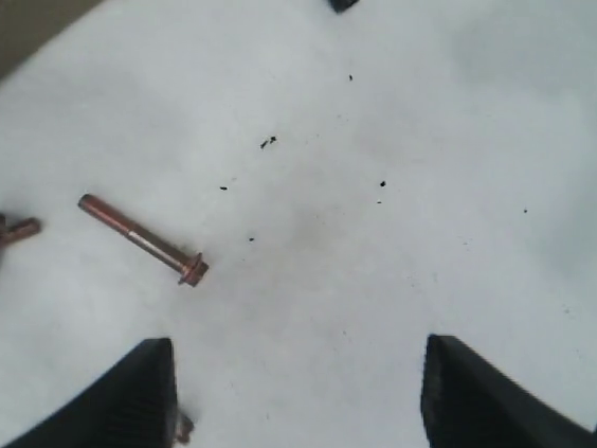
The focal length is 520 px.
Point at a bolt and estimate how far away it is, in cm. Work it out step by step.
Position in the image: (144, 242)
Edges: (80, 208), (203, 275)
Size in the image = sqrt((203 - 80)**2 + (275 - 208)**2) = 140 px
Actual size ~ 7.4 cm
Distance = focal length * actual size / size in the image = 520 * 7.4 / 140 = 27.5 cm
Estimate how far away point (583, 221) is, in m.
0.39
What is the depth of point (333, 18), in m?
0.34
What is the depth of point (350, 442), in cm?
32.8
